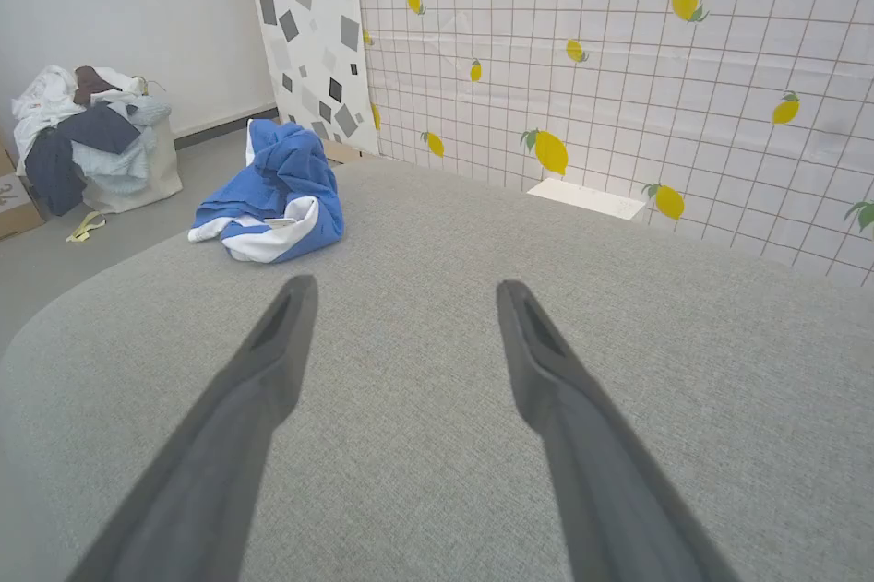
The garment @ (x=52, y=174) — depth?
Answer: Roughly 4.4 feet
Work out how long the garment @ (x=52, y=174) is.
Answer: Roughly 0.7 feet
